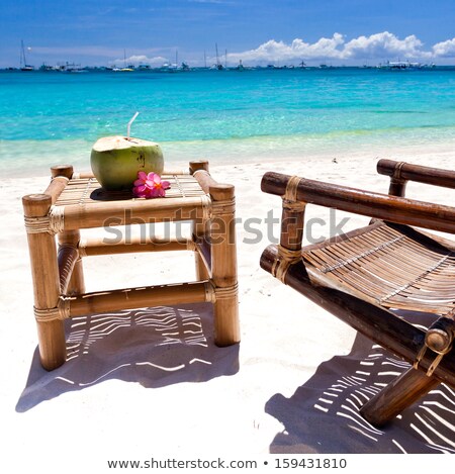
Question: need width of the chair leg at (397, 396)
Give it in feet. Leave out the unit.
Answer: 0.2

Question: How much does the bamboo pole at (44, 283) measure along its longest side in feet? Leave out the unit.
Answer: 1.2

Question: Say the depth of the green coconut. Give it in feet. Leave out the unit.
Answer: 5.2

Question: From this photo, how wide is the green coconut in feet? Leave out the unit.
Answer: 0.5

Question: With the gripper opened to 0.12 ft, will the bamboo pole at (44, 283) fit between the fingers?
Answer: No.

